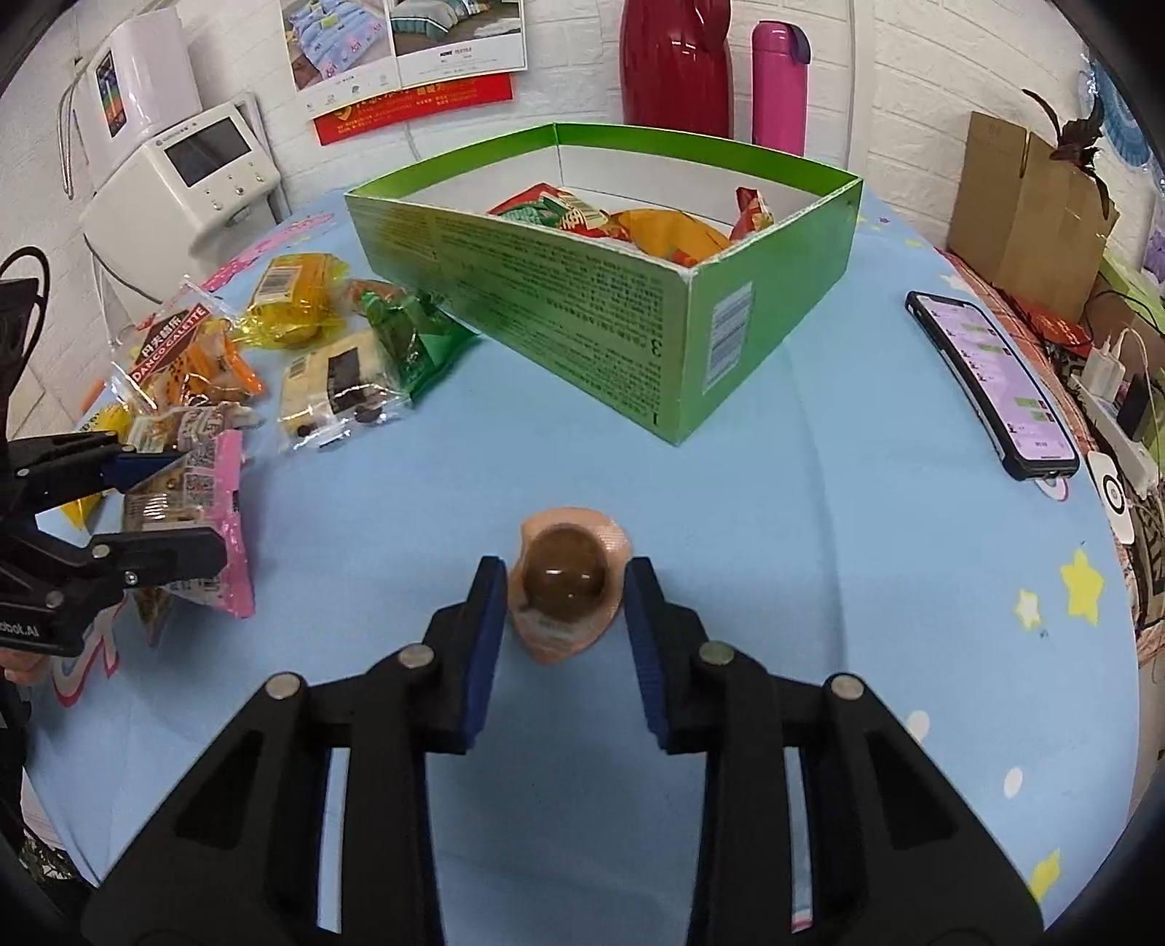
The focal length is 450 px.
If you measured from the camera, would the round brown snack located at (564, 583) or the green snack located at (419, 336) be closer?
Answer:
The round brown snack.
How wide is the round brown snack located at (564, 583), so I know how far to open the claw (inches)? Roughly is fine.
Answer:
1 inch.
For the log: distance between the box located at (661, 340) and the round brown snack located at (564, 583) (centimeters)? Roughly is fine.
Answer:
8 centimeters.
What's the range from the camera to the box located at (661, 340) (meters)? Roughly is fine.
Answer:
0.13 meters.
